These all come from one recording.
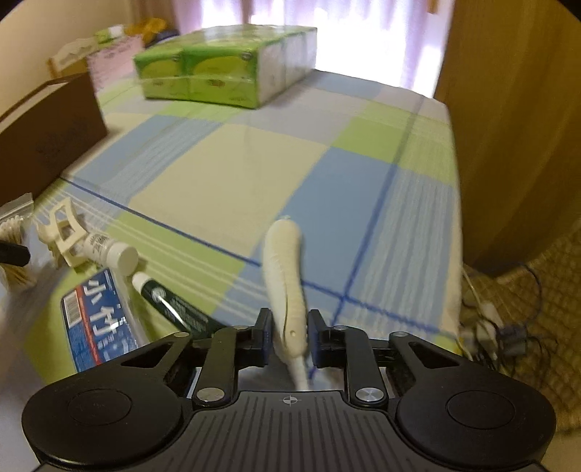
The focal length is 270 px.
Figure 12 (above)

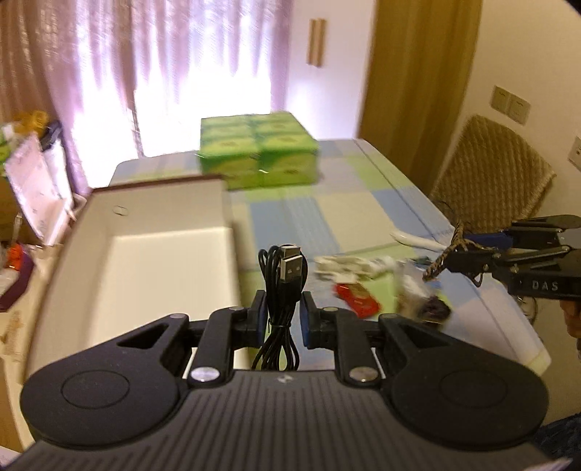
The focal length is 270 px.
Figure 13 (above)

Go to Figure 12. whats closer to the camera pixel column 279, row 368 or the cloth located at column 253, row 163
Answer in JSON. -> {"answer": "pixel column 279, row 368"}
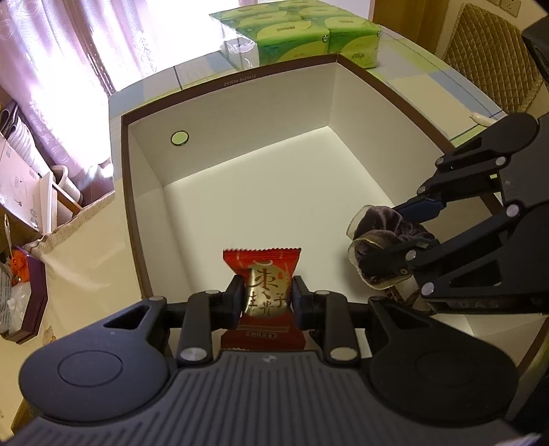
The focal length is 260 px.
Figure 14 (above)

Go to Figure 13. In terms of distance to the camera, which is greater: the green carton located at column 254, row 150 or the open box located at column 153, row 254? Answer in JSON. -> {"answer": "green carton"}
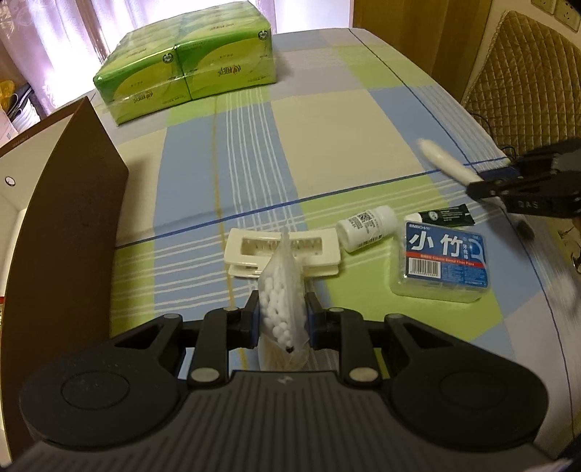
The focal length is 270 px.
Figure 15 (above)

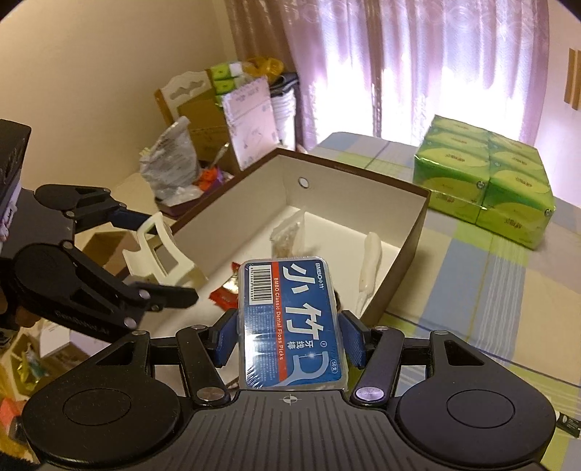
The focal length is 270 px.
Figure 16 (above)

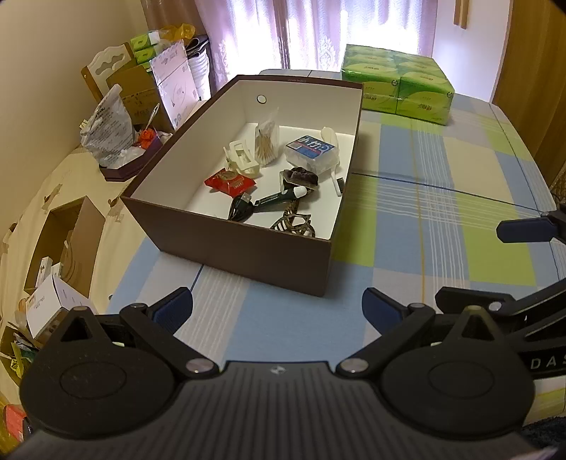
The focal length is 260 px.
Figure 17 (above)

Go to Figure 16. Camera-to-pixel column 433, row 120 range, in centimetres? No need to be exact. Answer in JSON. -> {"answer_cm": 47}
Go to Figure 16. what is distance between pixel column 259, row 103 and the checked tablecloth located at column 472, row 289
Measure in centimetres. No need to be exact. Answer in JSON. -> {"answer_cm": 121}
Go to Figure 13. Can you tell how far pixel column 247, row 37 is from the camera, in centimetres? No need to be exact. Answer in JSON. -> {"answer_cm": 118}
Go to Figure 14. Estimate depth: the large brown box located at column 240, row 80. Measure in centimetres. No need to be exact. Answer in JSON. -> {"answer_cm": 23}
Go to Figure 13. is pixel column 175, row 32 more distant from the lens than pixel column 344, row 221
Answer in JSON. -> {"answer": true}
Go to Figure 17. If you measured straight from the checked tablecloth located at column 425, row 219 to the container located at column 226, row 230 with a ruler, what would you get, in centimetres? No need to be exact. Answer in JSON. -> {"answer_cm": 30}
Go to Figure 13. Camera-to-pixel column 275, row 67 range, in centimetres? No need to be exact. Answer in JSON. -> {"answer_cm": 134}
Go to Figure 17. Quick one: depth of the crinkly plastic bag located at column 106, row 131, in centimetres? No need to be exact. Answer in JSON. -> {"answer_cm": 88}
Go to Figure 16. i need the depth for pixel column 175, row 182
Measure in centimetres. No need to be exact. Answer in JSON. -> {"answer_cm": 102}
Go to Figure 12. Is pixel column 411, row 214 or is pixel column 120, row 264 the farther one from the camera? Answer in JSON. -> {"answer": "pixel column 411, row 214"}
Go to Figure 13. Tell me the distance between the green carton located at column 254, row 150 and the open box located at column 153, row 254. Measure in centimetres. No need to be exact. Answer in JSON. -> {"answer_cm": 29}
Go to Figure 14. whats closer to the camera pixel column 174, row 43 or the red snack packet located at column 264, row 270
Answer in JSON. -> {"answer": "red snack packet located at column 264, row 270"}
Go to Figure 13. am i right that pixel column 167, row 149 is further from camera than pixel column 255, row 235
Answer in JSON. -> {"answer": true}
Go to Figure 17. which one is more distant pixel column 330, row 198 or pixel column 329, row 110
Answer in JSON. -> {"answer": "pixel column 329, row 110"}
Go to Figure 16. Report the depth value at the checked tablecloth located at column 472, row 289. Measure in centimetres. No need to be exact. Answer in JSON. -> {"answer_cm": 31}
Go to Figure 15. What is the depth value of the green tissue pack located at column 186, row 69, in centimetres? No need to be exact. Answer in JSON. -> {"answer_cm": 31}
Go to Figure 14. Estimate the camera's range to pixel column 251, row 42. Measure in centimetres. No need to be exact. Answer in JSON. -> {"answer_cm": 32}
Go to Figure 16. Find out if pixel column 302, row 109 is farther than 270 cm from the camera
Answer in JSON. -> {"answer": false}
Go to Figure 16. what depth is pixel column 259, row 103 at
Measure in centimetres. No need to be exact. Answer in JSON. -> {"answer_cm": 117}
